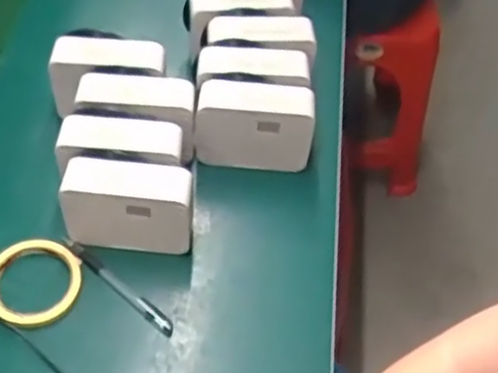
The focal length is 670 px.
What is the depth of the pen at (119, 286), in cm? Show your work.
Edges: (68, 242), (172, 334)
Real size across the view: about 14.1 cm
Apparent size = sqrt((172 - 68)^2 + (334 - 242)^2) = 139 px
Distance from the camera = focal length * real size / apparent size = 670 * 14.1 / 139 = 68.0 cm
